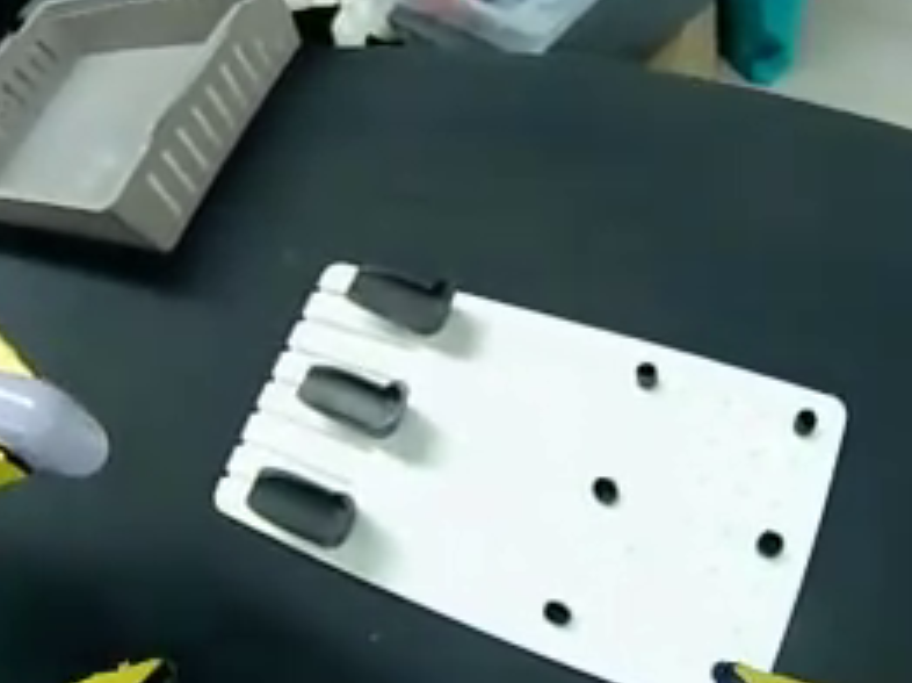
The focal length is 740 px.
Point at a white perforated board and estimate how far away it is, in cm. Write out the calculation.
Position in the image: (482, 524)
Endpoints: (478, 628), (580, 324)
Span in pixels = sqrt((580 - 478)^2 + (628 - 324)^2) = 321 px
Physical span ≈ 15.8 cm
Distance = focal length * physical span / span in pixels = 740 * 15.8 / 321 = 36.4 cm
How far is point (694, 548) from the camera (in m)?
0.314
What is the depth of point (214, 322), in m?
0.454
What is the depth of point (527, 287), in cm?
39.7
